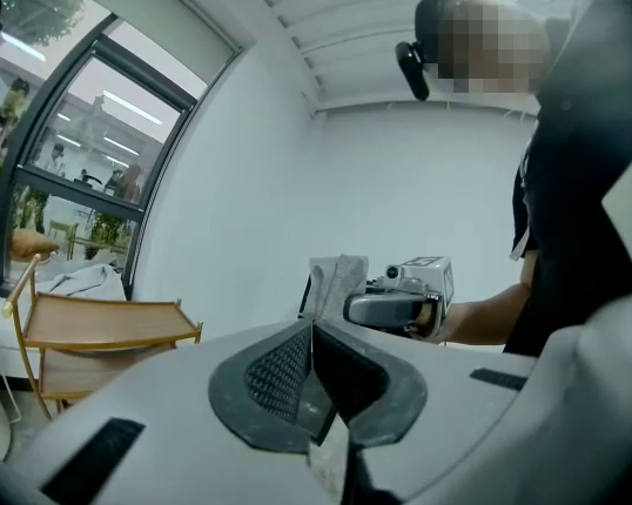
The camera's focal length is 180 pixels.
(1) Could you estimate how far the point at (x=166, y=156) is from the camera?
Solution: Roughly 81.5 centimetres from the viewpoint.
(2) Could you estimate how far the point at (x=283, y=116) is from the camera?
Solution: Roughly 128.4 centimetres from the viewpoint.
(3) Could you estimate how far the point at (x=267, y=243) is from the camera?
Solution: Roughly 147.8 centimetres from the viewpoint.
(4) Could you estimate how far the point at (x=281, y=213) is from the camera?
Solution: Roughly 155.9 centimetres from the viewpoint.
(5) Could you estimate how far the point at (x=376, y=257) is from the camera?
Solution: Roughly 125.4 centimetres from the viewpoint.
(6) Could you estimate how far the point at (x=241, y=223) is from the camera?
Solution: Roughly 120.5 centimetres from the viewpoint.
